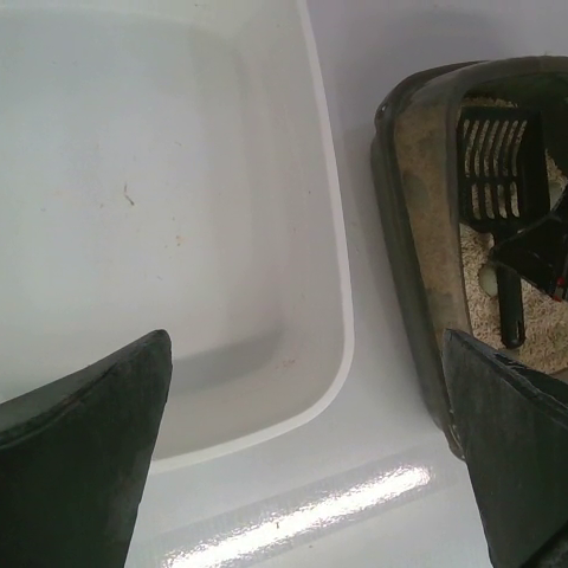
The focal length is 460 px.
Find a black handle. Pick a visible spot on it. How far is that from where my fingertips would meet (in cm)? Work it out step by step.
Where the fingertips would meet: at (305, 342), depth ~ 14.9 cm
Black handle: at (510, 283), depth ~ 44.0 cm
Ahead = object depth - fingertip depth = 44.0 - 14.9 = 29.1 cm
Right of the fingertips ~ 19.2 cm
Down from the fingertips ~ -2.0 cm
Straight-line distance = sqrt(ahead**2 + right**2 + down**2) = sqrt(29.1**2 + 19.2**2 + (-2.0)**2) = 34.9 cm
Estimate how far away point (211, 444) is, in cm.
29.4
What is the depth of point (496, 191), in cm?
45.9
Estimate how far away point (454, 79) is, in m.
0.34
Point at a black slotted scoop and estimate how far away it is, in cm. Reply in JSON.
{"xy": [504, 195], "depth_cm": 46.2}
